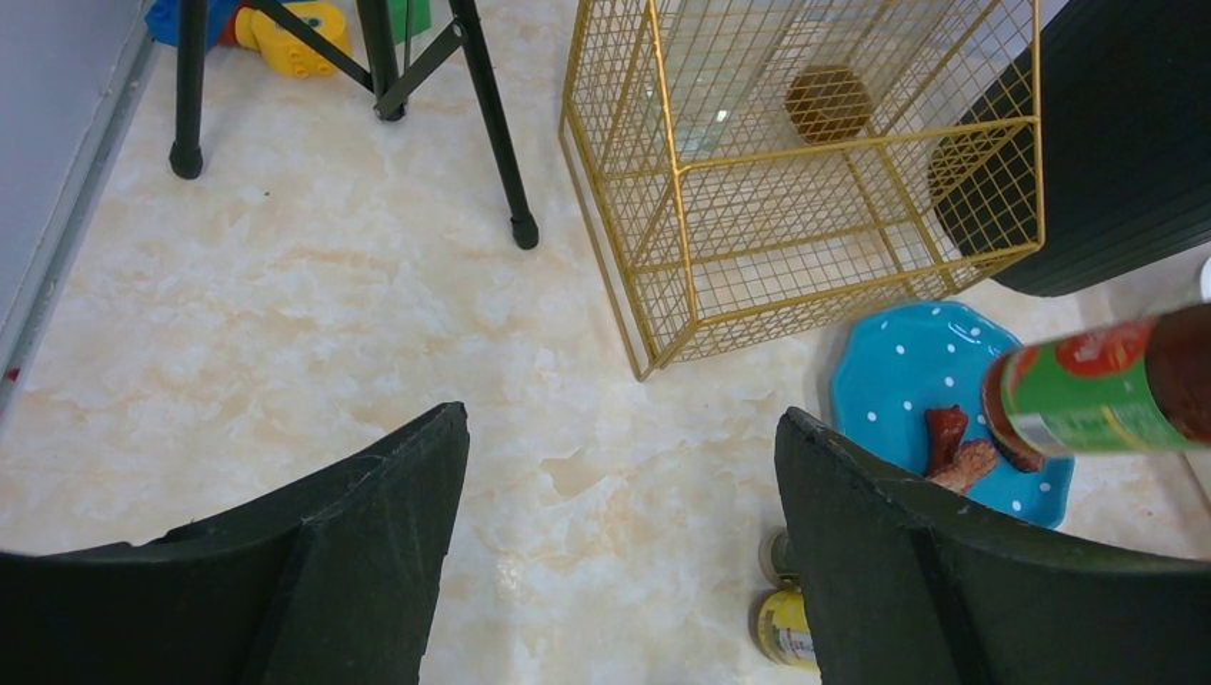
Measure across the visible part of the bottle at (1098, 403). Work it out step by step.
True size ≈ 5.1 cm
Opposite edges: (1094, 329), (1101, 451)
Size in the image = √((1101 - 1094)² + (451 - 329)²) = 122 px
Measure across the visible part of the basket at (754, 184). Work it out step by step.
True size ≈ 34.2 cm
Opposite edges: (576, 189), (1040, 189)
Size in the image = 1040 - 576 = 464 px
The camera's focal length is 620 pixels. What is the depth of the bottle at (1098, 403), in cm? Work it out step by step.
Distance from the camera = focal length × true size / size in the image = 620 × 5.1 / 122 = 25.9 cm
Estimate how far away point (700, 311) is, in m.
0.464
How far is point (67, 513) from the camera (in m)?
0.337
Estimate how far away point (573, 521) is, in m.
0.392
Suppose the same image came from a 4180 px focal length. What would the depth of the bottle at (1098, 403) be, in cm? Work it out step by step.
Distance from the camera = focal length × true size / size in the image = 4180 × 5.1 / 122 = 174.7 cm
